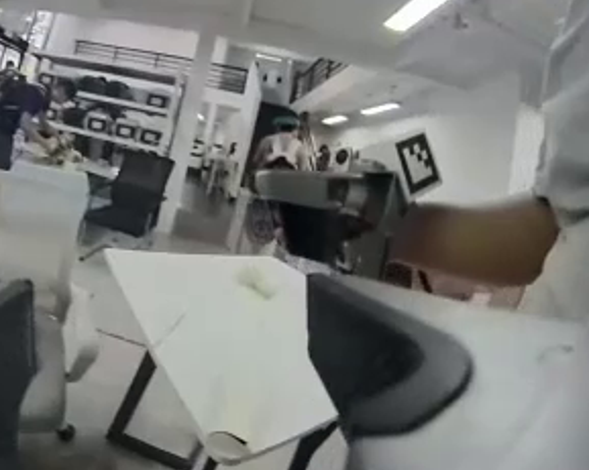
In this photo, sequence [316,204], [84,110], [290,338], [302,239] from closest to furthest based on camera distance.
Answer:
1. [316,204]
2. [302,239]
3. [290,338]
4. [84,110]

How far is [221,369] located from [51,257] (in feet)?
2.214

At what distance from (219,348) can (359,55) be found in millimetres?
4033

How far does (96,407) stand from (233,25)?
3958mm

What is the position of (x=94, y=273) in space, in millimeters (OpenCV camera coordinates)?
(-1460, 386, 2063)

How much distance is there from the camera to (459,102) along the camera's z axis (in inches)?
171.90

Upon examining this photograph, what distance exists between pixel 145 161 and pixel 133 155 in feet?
0.434

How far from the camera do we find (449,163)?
435.7 centimetres

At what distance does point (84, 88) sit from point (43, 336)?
3.154 meters

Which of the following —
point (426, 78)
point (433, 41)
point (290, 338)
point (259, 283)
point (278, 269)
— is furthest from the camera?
point (426, 78)

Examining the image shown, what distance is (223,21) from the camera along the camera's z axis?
312.5 centimetres

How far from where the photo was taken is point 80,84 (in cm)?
259.0

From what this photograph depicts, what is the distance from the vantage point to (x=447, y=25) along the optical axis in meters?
2.970

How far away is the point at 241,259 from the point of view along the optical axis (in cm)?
118.5

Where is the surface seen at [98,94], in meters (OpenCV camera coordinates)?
(-2.129, -1.507, 2.662)

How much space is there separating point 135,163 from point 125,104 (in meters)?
0.969

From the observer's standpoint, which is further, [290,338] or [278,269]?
[278,269]

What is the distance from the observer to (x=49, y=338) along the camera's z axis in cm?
75.7

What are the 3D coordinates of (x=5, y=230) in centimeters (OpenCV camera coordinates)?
(-85.8, 5.6, 68.1)

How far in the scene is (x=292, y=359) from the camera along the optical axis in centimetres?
67.9

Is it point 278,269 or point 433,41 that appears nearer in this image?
point 278,269

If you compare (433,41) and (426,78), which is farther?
(426,78)

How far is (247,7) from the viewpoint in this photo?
2613 millimetres
